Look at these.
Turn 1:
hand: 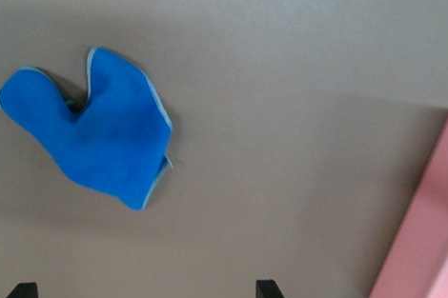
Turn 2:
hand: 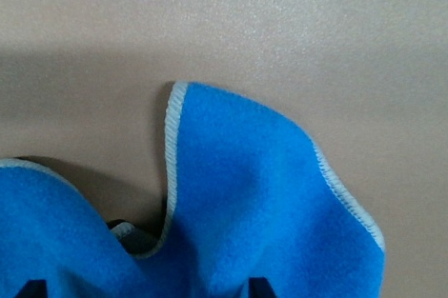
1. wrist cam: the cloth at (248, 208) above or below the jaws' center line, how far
up: 0.041 m
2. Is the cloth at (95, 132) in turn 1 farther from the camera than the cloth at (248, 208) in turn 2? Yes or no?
yes
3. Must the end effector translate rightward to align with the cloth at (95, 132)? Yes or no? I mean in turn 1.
no
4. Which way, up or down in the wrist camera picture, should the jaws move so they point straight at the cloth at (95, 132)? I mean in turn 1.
up
